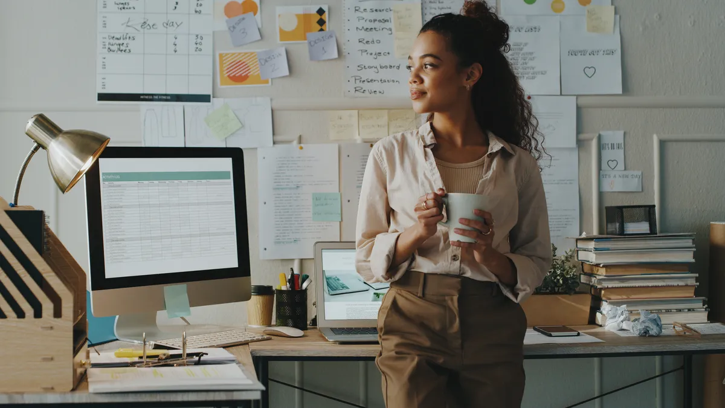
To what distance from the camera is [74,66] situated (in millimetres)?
2225

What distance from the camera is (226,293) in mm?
1795

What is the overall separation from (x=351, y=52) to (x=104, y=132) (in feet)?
2.93

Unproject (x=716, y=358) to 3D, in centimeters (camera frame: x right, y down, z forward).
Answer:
(123, 54, 226)

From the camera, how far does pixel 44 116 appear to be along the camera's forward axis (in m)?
1.24

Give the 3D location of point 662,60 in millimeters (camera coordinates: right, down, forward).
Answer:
(1103, -529, 2387)

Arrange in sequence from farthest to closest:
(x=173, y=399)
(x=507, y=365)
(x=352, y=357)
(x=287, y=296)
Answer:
(x=287, y=296)
(x=352, y=357)
(x=507, y=365)
(x=173, y=399)

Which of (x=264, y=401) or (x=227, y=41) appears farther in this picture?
(x=227, y=41)

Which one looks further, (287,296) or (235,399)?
(287,296)

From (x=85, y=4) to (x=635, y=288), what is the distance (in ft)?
6.85

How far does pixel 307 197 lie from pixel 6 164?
103 cm

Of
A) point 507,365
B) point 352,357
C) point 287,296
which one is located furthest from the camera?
point 287,296

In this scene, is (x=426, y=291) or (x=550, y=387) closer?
(x=426, y=291)

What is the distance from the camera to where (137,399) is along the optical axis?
1.11m

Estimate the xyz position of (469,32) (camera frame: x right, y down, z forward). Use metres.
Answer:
(0.25, -0.40, 1.53)

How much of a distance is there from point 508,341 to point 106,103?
157 cm

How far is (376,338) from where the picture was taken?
1839mm

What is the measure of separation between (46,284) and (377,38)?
1.47 m

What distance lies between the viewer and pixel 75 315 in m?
1.23

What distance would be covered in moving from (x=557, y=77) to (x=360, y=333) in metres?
1.18

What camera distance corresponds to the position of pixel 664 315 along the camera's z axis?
213 centimetres

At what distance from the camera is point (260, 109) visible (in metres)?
2.25

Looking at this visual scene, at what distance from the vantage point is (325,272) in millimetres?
2078
